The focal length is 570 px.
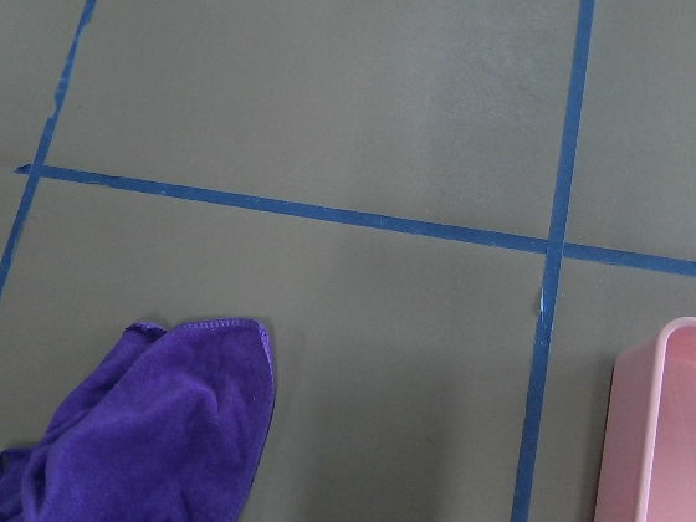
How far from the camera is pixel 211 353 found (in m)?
0.40

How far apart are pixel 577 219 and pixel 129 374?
1.043 ft

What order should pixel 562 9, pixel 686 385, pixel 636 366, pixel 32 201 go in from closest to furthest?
1. pixel 636 366
2. pixel 686 385
3. pixel 562 9
4. pixel 32 201

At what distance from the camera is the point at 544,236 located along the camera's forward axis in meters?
0.38

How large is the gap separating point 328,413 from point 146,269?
0.559 ft

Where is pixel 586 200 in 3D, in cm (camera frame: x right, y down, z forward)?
(15.9, -4.0, 38.1)

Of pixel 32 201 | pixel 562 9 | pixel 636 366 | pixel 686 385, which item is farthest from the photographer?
pixel 32 201

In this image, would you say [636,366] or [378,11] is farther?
[378,11]

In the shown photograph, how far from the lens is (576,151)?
0.39m

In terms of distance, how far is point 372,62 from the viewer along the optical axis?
16.77 inches

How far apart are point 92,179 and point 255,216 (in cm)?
13.6

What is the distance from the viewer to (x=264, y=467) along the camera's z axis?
386 mm

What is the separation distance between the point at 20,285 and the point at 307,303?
224 mm

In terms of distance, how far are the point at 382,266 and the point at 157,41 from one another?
0.26 meters

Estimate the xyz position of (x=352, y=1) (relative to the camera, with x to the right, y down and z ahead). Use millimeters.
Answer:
(3, -200, 438)

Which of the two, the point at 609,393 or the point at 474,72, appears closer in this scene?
the point at 609,393

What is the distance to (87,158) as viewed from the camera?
450 millimetres

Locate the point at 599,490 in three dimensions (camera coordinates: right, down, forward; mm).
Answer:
(149, 135, 340)

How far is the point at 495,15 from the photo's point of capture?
1.368ft

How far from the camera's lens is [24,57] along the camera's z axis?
0.48 meters

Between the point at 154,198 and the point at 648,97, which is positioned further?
the point at 154,198

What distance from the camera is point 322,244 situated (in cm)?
40.6

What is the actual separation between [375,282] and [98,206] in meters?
0.22
